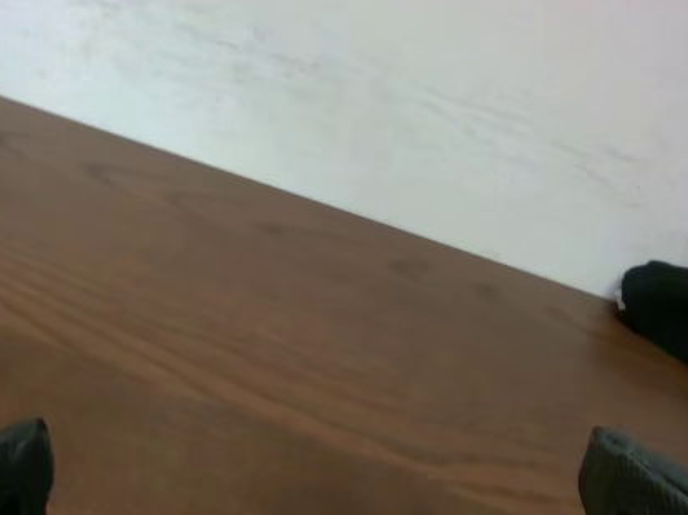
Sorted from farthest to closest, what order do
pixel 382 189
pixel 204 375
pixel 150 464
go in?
pixel 382 189
pixel 204 375
pixel 150 464

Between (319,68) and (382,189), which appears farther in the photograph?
(382,189)

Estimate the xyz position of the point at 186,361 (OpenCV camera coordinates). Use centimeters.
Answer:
(-10.3, 6.8, 34.4)

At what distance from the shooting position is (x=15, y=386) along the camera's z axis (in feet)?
0.946

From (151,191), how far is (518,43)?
387mm

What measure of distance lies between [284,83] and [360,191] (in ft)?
0.472

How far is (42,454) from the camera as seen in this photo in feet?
0.295

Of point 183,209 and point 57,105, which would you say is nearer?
point 183,209

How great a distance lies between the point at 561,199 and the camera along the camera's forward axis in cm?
58.3

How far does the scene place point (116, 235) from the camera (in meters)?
0.449

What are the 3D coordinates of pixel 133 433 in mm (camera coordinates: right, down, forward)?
(-115, 96, 285)

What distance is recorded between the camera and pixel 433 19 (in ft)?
1.739

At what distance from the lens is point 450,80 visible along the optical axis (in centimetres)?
55.1

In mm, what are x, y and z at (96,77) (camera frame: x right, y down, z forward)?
(-288, -210, 612)

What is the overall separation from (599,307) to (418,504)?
389 millimetres

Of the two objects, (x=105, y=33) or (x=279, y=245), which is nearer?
(x=279, y=245)

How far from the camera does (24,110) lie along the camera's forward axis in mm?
624

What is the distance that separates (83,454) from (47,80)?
1.724 feet

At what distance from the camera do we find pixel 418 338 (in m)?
0.444

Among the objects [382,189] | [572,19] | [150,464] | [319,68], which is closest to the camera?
[150,464]

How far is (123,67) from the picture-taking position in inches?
23.70

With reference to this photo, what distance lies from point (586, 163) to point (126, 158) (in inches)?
19.24

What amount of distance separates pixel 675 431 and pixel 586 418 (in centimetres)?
8.1
